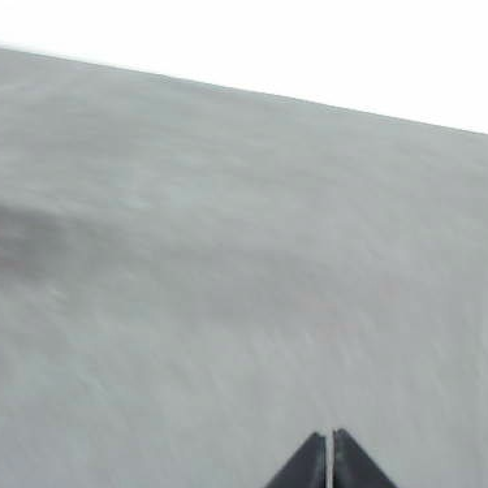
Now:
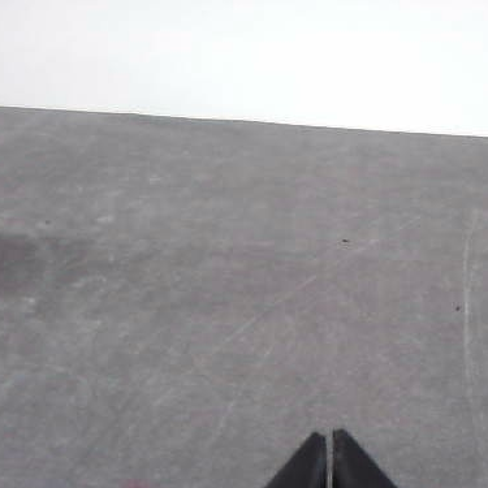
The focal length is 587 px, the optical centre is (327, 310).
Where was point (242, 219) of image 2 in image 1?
[273, 217]
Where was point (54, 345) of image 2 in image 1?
[77, 347]
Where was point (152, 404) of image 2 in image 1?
[169, 425]
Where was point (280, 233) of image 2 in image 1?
[310, 238]
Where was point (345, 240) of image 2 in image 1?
[374, 252]
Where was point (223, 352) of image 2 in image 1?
[242, 372]
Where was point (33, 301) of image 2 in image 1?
[59, 294]
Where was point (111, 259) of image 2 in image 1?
[139, 252]
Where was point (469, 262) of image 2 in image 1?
out of view
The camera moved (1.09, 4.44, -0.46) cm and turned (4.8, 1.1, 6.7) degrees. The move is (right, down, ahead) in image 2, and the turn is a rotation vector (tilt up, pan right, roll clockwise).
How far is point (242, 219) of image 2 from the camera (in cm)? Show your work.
Same point in image 1: (273, 217)
Lens distortion: small
Without the rotation = (273, 217) rotated by (-4.8, -1.1, -6.7) degrees = (255, 274)
Shift in y = 274 − 219 = 55 px
Pixels from centre = 274 − 310 = -36 px
Depth = (focal length × move down − pixels from centre × move ahead) ÷ shift = (587 × 4.44 − (-36) × (-0.46)) ÷ 55 = (2606.28 − 16.56) ÷ 55 = 2589.72 ÷ 55 = 47.1 cm
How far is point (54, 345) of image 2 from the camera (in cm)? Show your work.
Same point in image 1: (77, 347)
Lens distortion: small
Without the rotation = (77, 347) rotated by (-4.8, -1.1, -6.7) degrees = (70, 427)
Shift in y = 427 − 345 = 82 px
Pixels from centre = 427 − 310 = 117 px
Depth = (focal length × move down − pixels from centre × move ahead) ÷ shift = (587 × 4.44 − 117 × (-0.46)) ÷ 82 = (2606.28 − (-53.82)) ÷ 82 = 2660.1 ÷ 82 = 32.4 cm
